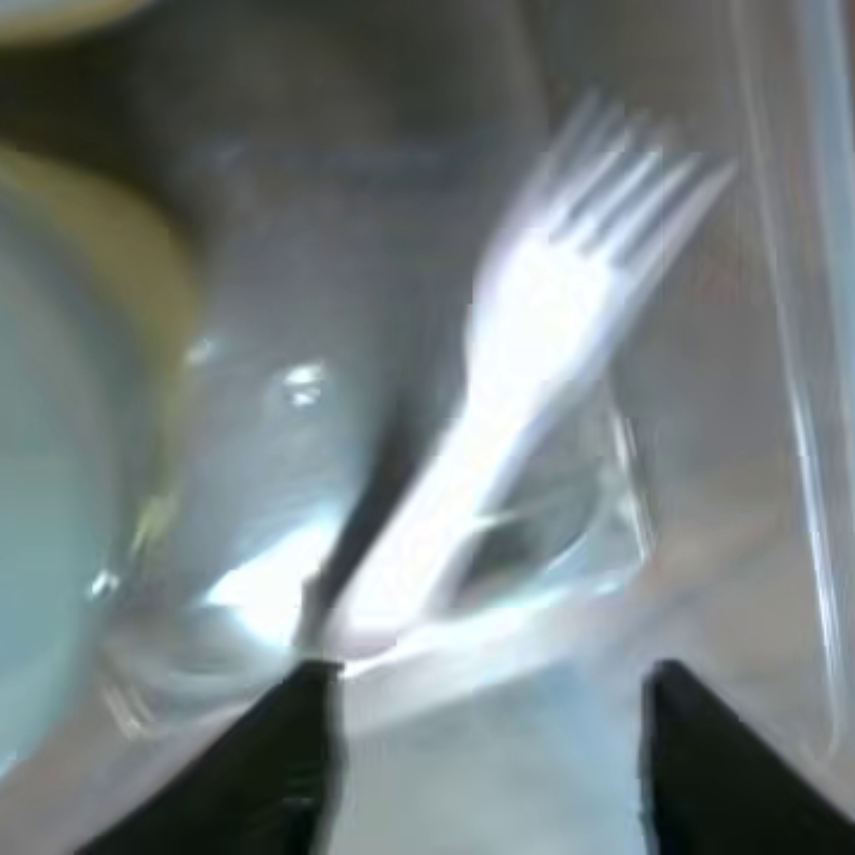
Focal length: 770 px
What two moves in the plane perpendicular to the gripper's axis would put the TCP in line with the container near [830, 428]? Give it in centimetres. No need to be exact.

right: 11, down: 3

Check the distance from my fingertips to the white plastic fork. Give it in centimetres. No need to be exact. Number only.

12

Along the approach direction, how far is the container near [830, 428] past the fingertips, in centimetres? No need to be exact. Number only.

14

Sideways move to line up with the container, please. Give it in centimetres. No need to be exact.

right: 11

